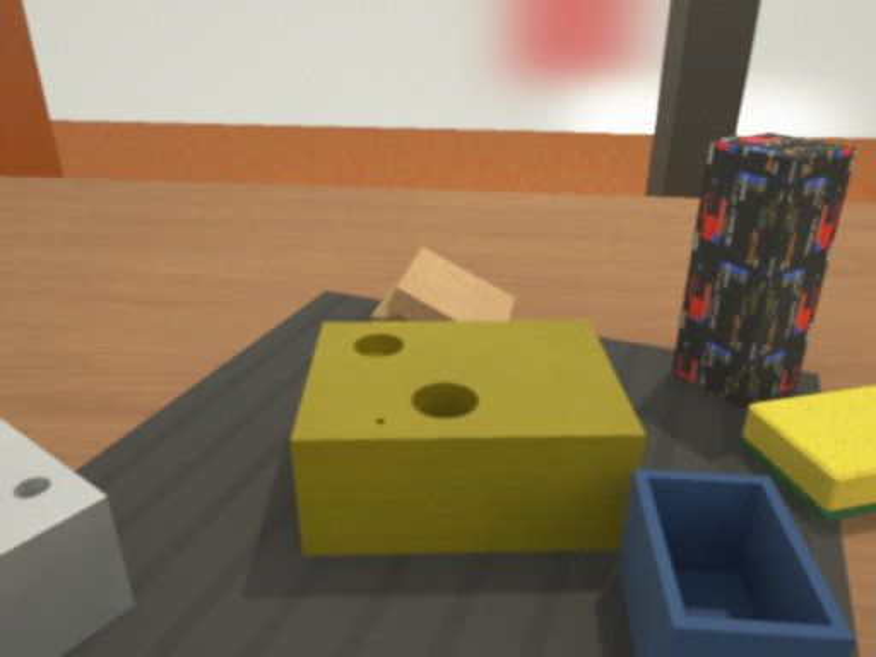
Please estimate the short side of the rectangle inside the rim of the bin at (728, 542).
4.8cm
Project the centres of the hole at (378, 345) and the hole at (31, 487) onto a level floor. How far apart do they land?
17.9cm
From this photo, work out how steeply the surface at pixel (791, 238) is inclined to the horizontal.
90°
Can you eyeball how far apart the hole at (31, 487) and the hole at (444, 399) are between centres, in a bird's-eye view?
18.2cm
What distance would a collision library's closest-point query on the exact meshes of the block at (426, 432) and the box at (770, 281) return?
9.5cm
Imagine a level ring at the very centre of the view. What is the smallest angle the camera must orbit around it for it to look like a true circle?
64°
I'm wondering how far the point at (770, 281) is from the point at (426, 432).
24.0cm
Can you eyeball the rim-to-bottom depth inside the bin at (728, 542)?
5.2cm
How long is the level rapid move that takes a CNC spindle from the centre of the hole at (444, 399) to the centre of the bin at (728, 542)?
13.8cm
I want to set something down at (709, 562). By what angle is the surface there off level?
90°
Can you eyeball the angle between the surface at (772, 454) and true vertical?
2°
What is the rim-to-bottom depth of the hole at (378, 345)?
1.1cm
